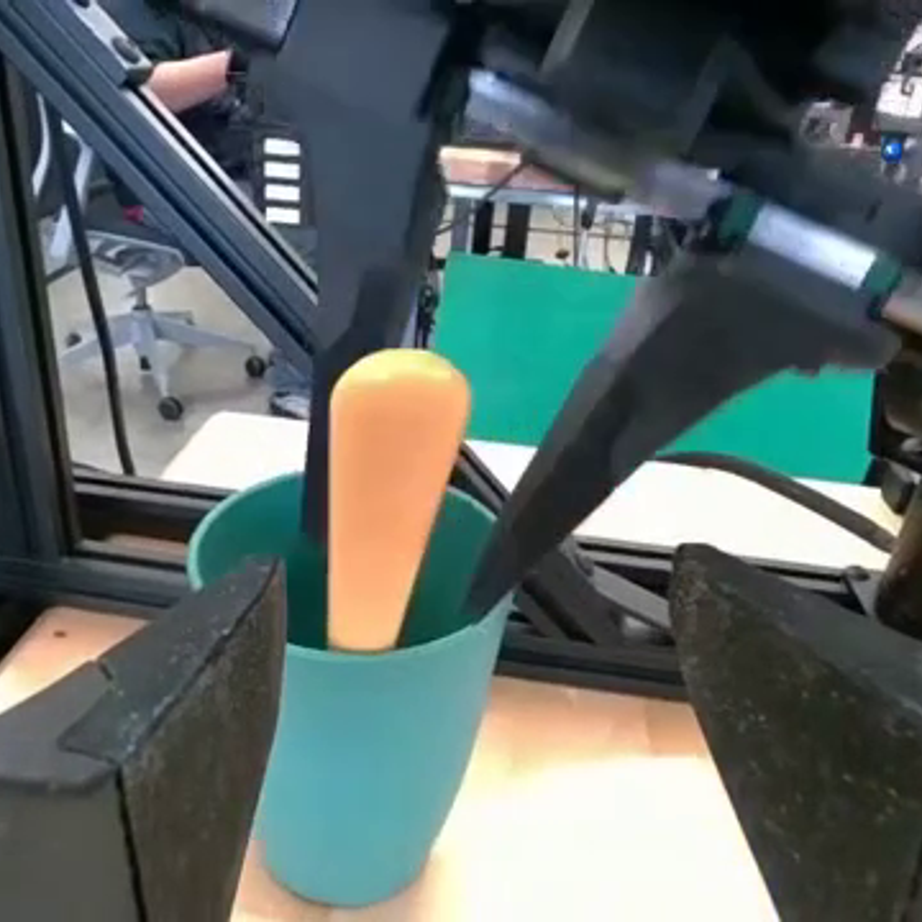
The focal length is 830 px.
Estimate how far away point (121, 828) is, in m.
0.056
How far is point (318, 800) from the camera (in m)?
0.202
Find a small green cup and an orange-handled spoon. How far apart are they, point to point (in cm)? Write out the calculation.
Small green cup: at (349, 692), depth ≈ 17.6 cm
Orange-handled spoon: at (390, 487), depth ≈ 13.2 cm
Difference across the image ≈ 4.6 cm
Depth difference = 17.6 - 13.2 = 4.4 cm
Distance = √(difference across the image² + depth difference²) = √(4.6² + 4.4²) = 6.4 cm
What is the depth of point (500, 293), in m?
1.490
